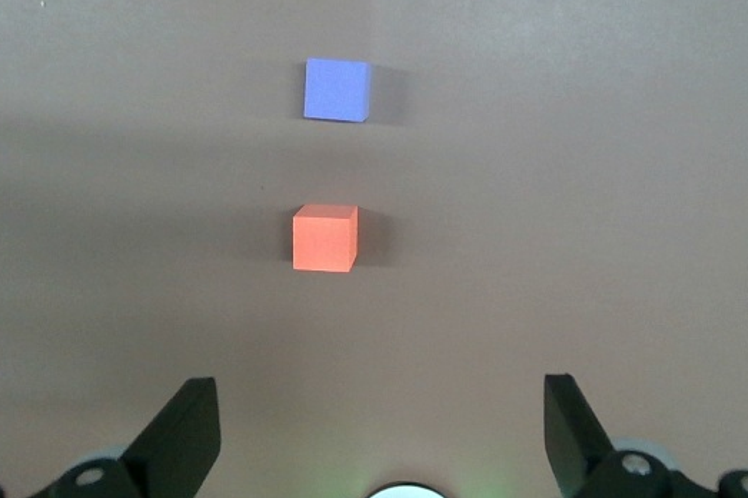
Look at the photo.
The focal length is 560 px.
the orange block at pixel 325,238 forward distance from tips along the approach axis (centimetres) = 43.1
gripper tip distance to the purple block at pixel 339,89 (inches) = 17.2
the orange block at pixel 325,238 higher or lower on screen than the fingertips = higher
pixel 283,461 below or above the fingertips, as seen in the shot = below
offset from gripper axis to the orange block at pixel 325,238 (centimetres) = 8.5 to the left, 4.9 down
